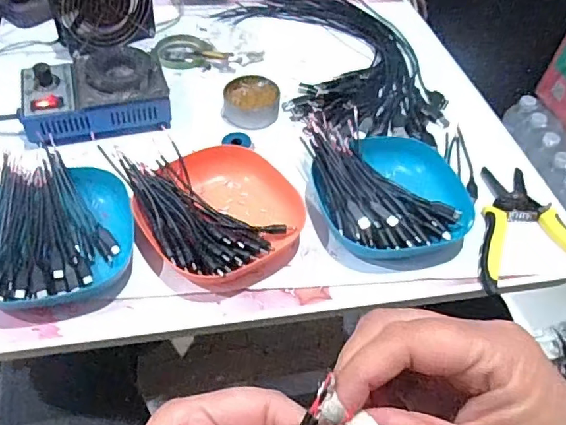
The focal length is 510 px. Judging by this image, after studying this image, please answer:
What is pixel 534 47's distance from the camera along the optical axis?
106.5cm

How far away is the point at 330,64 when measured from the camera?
656 mm

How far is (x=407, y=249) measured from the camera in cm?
45.6

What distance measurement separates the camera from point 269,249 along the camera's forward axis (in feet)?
1.421

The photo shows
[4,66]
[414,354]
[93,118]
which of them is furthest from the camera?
[4,66]

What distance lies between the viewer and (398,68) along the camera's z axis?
65.3 cm

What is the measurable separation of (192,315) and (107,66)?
299 mm

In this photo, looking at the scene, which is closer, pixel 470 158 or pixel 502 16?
pixel 470 158

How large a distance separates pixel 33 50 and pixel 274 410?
0.593 meters

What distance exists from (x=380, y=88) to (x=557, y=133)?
61.0cm

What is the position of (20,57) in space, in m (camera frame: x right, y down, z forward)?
(-0.325, -0.192, 0.619)

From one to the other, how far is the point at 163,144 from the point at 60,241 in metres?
0.131

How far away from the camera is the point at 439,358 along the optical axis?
19.9 cm

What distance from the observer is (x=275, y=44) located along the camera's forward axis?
2.174ft

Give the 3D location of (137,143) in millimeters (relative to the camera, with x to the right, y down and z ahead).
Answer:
(-136, -64, 473)

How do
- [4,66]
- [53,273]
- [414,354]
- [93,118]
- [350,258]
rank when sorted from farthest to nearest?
[4,66] > [93,118] > [350,258] > [53,273] > [414,354]

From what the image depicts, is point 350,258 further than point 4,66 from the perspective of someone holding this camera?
No

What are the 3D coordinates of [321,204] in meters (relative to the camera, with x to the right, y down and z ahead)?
(0.035, -0.007, 0.474)

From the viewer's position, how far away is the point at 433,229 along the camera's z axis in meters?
0.478

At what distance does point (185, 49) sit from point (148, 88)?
0.141m

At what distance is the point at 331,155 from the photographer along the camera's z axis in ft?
1.637

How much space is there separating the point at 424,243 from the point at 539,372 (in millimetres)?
270

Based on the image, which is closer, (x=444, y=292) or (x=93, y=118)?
(x=444, y=292)
